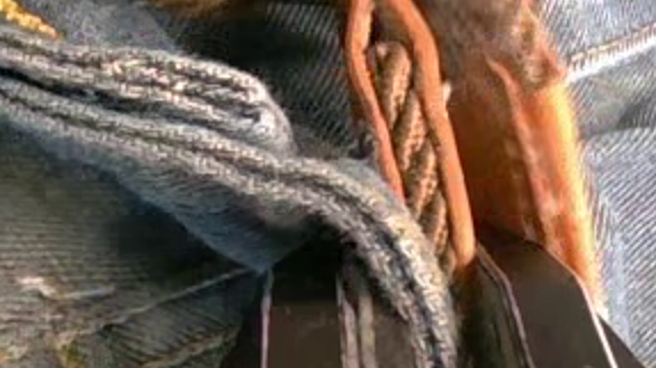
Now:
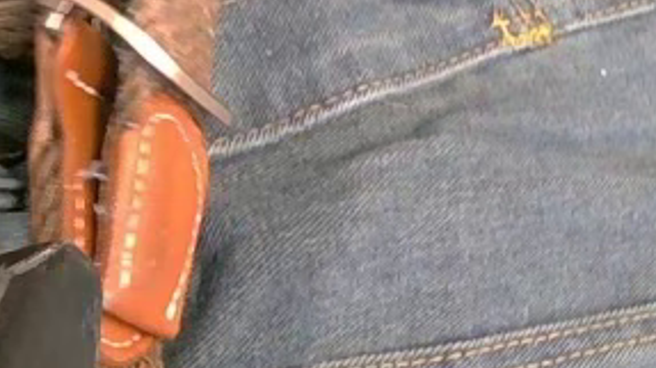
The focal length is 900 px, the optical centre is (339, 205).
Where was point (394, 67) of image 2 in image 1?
[602, 30]
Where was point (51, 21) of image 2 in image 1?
moved
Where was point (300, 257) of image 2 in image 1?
hidden
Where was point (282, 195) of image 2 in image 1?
hidden
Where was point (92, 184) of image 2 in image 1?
moved
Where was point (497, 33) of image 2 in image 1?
out of view
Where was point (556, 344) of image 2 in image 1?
out of view
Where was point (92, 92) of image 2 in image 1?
moved
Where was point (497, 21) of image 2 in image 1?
out of view
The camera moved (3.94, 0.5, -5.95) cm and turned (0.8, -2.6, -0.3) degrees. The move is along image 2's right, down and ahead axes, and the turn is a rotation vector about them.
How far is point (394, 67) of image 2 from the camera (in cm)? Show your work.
Match in image 1: (602, 30)
Lens distortion: small
Corrected for the turn = (602, 30) rotated by (-0.8, 2.6, 0.3) degrees = (647, 42)
Shift in x = 647 - 394 = 253 px
Pixels from centre = 647 - 339 = 308 px
Depth = (focal length · move right - pixels from centre · move ahead) / shift = (900 · 3.94 - 308 · (-5.95)) / 253 = (3546 - (-1832.6)) / 253 = 5378.6 / 253 = 21.3 cm
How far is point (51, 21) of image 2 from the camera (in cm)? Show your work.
Match in image 1: it moved, so can't triangulate
Estimated depth ≈ 14.9 cm
